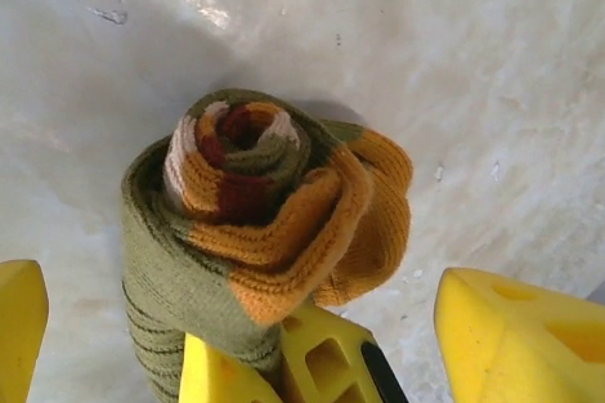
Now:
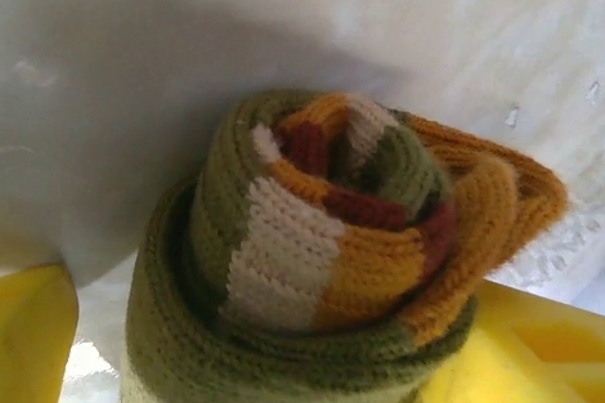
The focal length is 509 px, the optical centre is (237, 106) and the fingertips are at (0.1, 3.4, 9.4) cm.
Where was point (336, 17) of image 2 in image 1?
[345, 75]
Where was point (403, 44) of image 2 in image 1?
[377, 100]
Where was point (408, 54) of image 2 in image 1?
[379, 107]
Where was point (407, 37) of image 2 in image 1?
[380, 97]
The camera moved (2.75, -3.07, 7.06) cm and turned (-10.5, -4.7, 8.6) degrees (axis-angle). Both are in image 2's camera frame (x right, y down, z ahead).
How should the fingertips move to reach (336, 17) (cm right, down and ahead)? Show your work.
In image 1: (345, 75)
Lens distortion: small
Corrected for the turn = (345, 75) rotated by (10.5, 4.7, -8.6) degrees = (380, -42)
Shift in y = -42 - 17 = -59 px
Pixels from centre = -42 - 106 = -148 px
Depth = (focal length × move down - pixels from centre × move ahead) / shift = (509 × (-3.07) - (-148) × 7.06) / (-59) = (-1562.63 - (-1044.88)) / (-59) = -517.75 / (-59) = 8.8 cm
Right of the camera = (x - centre x) × depth / focal length = (336 - 237) × 8.8 / 509 = 1.7 cm
Down from the camera = (y - centre y) × depth / focal length = (17 - 106) × 8.8 / 509 = -1.5 cm
Offset = (right, down, depth) - fingertips = (1.7, -1.5, 8.8) - (0.1, 3.4, 9.4) = (1.6, -4.9, -0.6) cm
Is that point where the fingertips would close? no
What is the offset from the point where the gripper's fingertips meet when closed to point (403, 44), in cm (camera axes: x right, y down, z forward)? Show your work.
In image 1: (377, 100)
Lens distortion: small
Corrected for the turn = (377, 100) rotated by (10.5, 4.7, -8.6) degrees = (417, -21)
Shift in y = -21 - 44 = -65 px
Pixels from centre = -21 - 106 = -127 px
Depth = (focal length × move down - pixels from centre × move ahead) / shift = (509 × (-3.07) - (-127) × 7.06) / (-65) = (-1562.63 - (-896.62)) / (-65) = -666.01 / (-65) = 10.2 cm
Right of the camera = (x - centre x) × depth / focal length = (403 - 237) × 10.2 / 509 = 3.3 cm
Down from the camera = (y - centre y) × depth / focal length = (44 - 106) × 10.2 / 509 = -1.2 cm
Offset = (right, down, depth) - fingertips = (3.3, -1.2, 10.2) - (0.1, 3.4, 9.4) = (3.2, -4.6, 0.8) cm
Is that point where the fingertips would close? no
